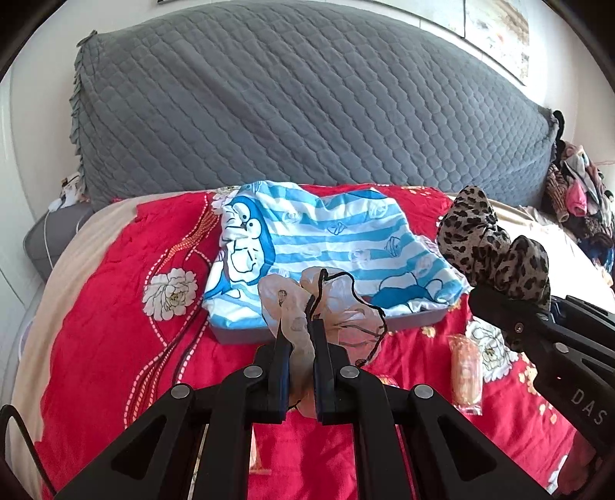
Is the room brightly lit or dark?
Brightly lit
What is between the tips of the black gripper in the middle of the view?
A sheer beige scrunchie with dark edging
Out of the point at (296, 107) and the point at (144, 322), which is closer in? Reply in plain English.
The point at (144, 322), it seems.
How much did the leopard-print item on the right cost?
Can't tell from the photo
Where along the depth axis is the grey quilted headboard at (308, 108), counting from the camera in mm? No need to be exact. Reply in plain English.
Depth: 518 mm.
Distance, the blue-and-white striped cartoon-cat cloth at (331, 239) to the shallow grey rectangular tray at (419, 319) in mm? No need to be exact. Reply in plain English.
I get 206 mm.
